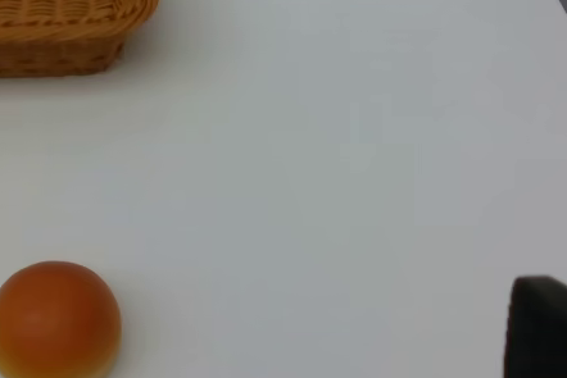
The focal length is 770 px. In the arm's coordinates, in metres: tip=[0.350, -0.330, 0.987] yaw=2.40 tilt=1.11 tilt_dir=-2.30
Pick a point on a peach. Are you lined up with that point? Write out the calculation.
Peach: pixel (53, 328)
Going straight down, the gripper lands: below the picture
Error right in the picture ≈ -0.072 m
Error up in the picture ≈ 0.114 m
Picture right, in the arm's axes = (cos(yaw), sin(yaw)) = (cos(2.40), sin(2.40)) = (-0.737, 0.675)
Picture up, in the arm's axes = (-sin(yaw), cos(yaw)) = (-0.675, -0.737)
Move = error right × picture right + error up × picture up = -0.072 × (-0.737, 0.675) + 0.114 × (-0.675, -0.737) = (-0.024, -0.133) m
New position = tip + move = (0.350, -0.330) + (-0.024, -0.133) = (0.326, -0.463) m
Length of the move = √((-0.024)² + (-0.133)²) = 0.135 m
Lined up (within 0.02 m)? 0.135 ≥ 0.02, so no
